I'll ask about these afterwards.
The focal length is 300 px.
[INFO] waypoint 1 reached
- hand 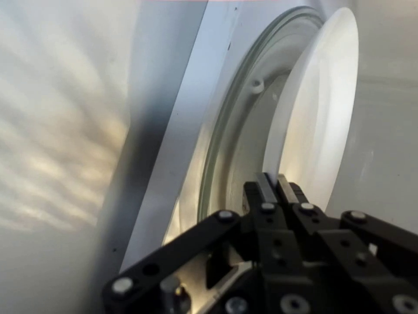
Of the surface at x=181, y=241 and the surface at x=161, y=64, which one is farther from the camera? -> The surface at x=161, y=64, by depth.
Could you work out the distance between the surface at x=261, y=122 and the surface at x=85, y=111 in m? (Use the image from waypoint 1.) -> It comes to 0.122 meters.
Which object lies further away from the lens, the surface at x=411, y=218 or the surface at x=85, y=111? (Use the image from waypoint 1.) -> The surface at x=411, y=218 is the farther one.
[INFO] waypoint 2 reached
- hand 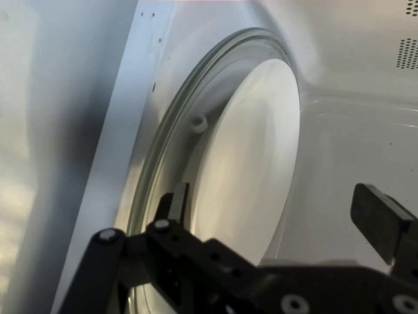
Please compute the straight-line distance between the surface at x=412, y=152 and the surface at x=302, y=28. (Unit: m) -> Close to 0.194 meters.
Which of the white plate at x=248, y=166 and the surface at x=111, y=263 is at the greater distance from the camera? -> It's the white plate at x=248, y=166.
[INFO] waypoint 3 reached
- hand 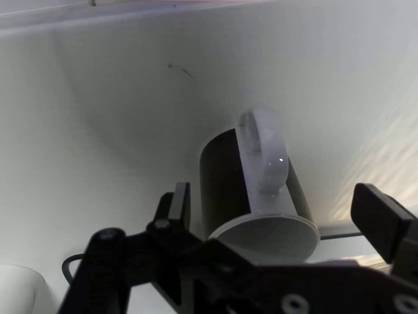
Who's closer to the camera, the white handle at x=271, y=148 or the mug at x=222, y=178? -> The white handle is in front.
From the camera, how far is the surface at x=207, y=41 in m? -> 0.217 meters or so.
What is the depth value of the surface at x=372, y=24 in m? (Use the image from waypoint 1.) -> Close to 0.284 meters.
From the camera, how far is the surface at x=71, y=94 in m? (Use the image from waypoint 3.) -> 0.238 meters, roughly.
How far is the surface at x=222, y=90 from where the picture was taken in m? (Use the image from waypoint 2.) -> Maybe 0.190 meters.
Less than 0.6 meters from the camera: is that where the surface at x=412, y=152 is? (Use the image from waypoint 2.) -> Yes.
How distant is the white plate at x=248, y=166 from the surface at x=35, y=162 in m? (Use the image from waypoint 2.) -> Somewhere around 0.154 meters.
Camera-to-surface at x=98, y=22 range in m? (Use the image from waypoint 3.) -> Around 0.204 meters.
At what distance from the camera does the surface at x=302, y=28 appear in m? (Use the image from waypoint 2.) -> Approximately 0.248 meters.
